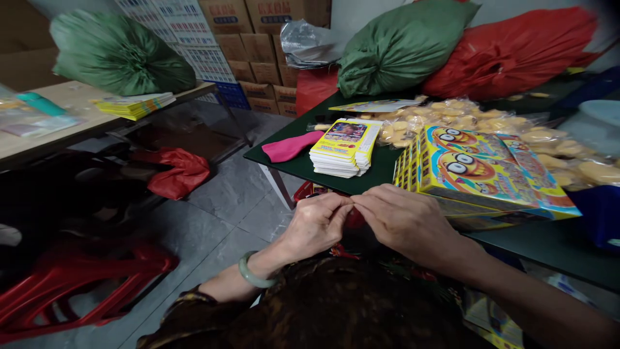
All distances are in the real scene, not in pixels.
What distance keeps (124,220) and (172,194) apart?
0.35 metres

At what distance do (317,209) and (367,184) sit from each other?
279 mm

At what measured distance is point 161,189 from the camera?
1198 mm

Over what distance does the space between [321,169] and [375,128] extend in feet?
0.69

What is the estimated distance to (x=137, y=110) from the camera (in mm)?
699

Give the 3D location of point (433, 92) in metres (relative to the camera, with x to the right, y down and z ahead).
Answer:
(0.576, -0.493, 0.707)

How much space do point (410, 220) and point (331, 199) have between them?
0.249ft

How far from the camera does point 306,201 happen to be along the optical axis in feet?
0.57

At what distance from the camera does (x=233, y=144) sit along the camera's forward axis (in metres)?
1.59

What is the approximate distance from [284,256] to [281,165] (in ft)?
1.07

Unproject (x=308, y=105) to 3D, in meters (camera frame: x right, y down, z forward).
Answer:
(0.000, -0.795, 1.363)

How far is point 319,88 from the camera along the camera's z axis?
1.18 m

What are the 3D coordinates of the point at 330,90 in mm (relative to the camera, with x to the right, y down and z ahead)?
(156, -800, 1124)

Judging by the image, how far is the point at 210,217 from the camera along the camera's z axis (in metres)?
1.15

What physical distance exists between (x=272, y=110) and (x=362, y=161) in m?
2.10

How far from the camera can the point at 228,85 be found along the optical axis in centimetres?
183.4

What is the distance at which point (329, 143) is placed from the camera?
15.02 inches

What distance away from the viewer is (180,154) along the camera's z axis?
3.777 ft
